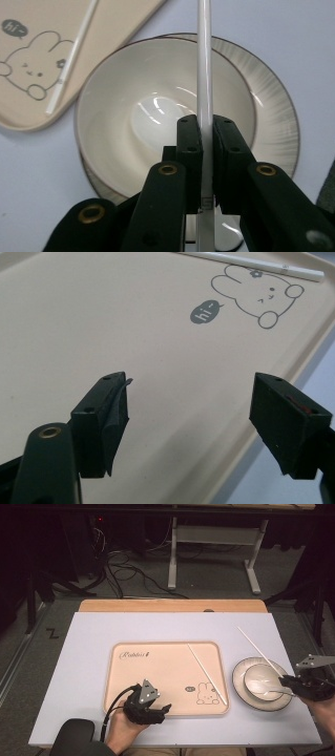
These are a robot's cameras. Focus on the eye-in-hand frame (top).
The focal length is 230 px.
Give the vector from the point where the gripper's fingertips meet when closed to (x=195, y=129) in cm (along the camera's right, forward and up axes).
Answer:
(-0.5, -1.7, 0.5)

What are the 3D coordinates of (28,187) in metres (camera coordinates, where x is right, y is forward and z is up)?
(-0.119, 0.204, -0.053)

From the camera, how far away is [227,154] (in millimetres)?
76

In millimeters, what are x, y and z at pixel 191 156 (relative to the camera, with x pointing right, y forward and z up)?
(8, 77, -11)

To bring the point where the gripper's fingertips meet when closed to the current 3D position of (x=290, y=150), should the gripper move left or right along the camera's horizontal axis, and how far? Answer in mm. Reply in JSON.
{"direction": "right", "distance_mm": 85}

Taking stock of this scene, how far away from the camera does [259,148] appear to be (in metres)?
0.202

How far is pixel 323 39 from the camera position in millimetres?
255

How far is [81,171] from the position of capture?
208mm

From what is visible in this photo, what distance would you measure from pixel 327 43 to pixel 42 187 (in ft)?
1.101

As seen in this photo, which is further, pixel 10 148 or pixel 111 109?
pixel 10 148

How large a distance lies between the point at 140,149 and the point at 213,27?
0.169 m

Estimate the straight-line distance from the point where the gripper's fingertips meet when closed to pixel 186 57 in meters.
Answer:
0.084

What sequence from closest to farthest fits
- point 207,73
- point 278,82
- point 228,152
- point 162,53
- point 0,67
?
point 228,152 → point 207,73 → point 162,53 → point 278,82 → point 0,67

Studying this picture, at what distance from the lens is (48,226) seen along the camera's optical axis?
0.194 metres

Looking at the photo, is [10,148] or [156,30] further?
[156,30]

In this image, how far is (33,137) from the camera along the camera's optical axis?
8.61 inches

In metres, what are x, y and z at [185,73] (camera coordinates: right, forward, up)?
(0.015, 0.183, 0.042)

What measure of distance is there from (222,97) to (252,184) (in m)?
0.115

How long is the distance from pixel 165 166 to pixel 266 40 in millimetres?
242

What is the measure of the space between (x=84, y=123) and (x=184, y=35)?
12.6 centimetres

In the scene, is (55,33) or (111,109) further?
(55,33)

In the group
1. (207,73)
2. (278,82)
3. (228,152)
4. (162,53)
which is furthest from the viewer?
(278,82)

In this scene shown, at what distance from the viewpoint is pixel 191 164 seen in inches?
3.07

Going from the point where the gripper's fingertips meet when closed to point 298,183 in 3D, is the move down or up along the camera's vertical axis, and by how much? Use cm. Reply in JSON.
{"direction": "down", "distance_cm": 4.7}

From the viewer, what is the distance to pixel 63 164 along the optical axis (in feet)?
0.690

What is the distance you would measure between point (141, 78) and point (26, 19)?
0.578ft

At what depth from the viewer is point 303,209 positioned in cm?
5.2
